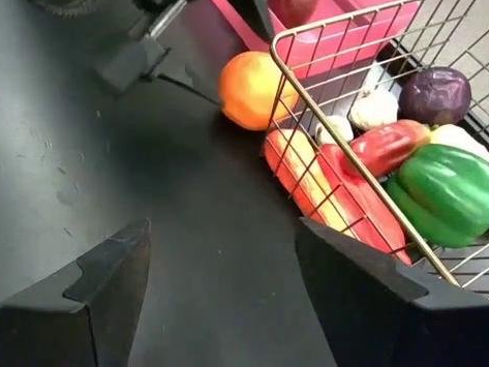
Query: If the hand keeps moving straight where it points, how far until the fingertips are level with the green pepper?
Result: 14.9 cm
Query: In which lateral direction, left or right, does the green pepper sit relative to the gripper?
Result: Right
